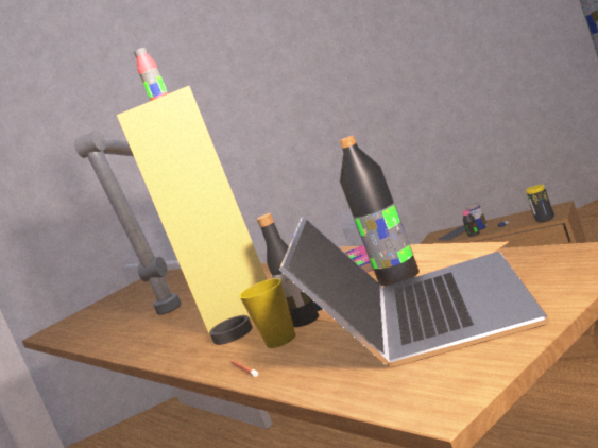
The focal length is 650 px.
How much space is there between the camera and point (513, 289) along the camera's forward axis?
1093mm

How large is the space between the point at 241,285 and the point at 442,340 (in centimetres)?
57.4

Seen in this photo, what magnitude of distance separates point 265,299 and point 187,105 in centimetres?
46.7

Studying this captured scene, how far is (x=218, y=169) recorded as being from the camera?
1.422m

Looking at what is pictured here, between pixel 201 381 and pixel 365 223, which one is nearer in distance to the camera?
pixel 201 381

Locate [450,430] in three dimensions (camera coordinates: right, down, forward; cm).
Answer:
(17.6, 24.2, 79.4)

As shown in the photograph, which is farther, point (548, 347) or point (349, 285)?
point (349, 285)

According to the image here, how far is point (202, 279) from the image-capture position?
145.0 centimetres

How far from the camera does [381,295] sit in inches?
50.10

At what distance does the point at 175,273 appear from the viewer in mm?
2339

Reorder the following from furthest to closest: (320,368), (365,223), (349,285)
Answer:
(365,223) → (349,285) → (320,368)

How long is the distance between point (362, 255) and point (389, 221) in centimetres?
26.5

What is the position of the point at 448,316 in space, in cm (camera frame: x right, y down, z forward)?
(23.7, 14.8, 107.7)

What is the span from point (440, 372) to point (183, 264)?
68.4 cm

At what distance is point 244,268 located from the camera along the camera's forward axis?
146.1 cm

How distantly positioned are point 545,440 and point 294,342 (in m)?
1.381

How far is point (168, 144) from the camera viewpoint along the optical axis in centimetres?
139.9

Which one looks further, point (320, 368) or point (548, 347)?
point (320, 368)

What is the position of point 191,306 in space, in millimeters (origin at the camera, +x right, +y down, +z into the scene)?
(-298, 229, 1797)

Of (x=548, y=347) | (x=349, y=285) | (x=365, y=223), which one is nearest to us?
(x=548, y=347)

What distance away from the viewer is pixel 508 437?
91.90 inches

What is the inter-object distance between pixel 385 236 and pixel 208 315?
43.6cm

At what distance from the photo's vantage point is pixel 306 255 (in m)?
1.113
